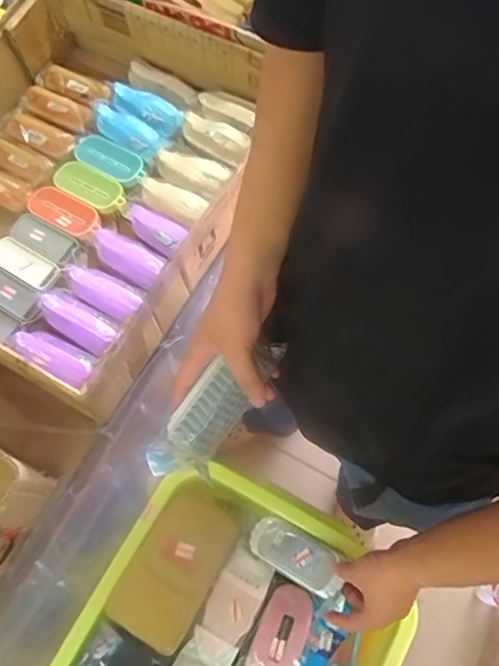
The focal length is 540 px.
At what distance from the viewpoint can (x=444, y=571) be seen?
0.465m

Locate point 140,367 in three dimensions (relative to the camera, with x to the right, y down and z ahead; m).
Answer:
(-0.157, 0.049, 0.769)

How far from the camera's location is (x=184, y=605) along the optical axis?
26.30 inches

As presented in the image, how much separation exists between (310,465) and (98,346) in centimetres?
79.2

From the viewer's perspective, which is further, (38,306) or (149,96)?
(149,96)

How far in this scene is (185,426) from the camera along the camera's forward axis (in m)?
0.527

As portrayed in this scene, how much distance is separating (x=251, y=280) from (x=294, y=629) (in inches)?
18.37

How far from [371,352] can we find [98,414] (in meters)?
0.456

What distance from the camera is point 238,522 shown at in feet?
2.375

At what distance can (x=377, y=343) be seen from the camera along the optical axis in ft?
1.355

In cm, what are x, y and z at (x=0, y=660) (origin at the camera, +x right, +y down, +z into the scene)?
(-34.7, 45.5, 73.0)

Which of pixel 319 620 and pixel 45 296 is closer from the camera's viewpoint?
pixel 319 620

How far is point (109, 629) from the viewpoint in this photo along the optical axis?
0.663m

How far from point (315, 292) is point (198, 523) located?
40.5 centimetres

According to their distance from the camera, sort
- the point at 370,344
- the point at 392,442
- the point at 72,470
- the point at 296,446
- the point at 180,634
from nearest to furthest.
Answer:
the point at 370,344 → the point at 392,442 → the point at 180,634 → the point at 72,470 → the point at 296,446

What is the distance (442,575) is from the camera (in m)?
0.469

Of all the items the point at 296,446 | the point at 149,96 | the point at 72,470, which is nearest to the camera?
the point at 72,470

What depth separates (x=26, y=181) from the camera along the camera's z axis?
879 mm

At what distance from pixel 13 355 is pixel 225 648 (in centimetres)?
45.3

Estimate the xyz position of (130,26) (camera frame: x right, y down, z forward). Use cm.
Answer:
(-19.6, -50.2, 88.7)

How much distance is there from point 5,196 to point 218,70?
1.299ft

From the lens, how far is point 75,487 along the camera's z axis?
729mm

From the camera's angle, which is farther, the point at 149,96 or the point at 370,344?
the point at 149,96
